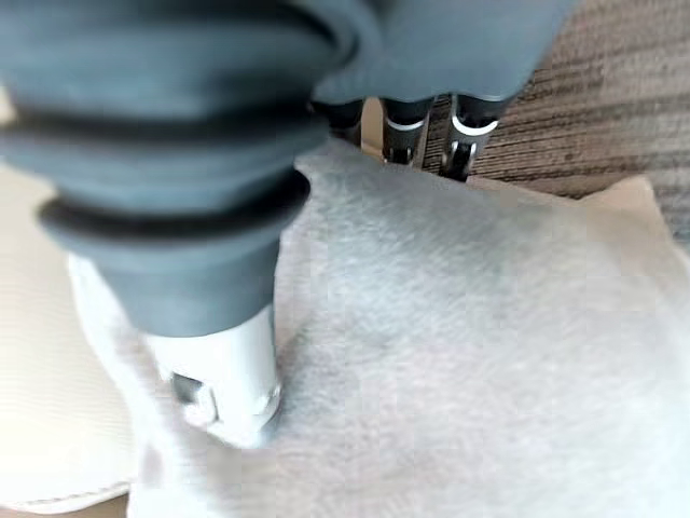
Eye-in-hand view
Prompt: Tell me the distance from the camera to the spot at pixel [483, 338]. I need it in inches. Number only.
Response: 4.3

Prompt: What's the distance from my viewpoint to the spot at pixel [260, 188] (inches)? Number only.
Response: 2.2

Prompt: Looking at this photo, what's the depth of the spot at pixel [439, 482] (inches)? Number only.
Response: 3.8

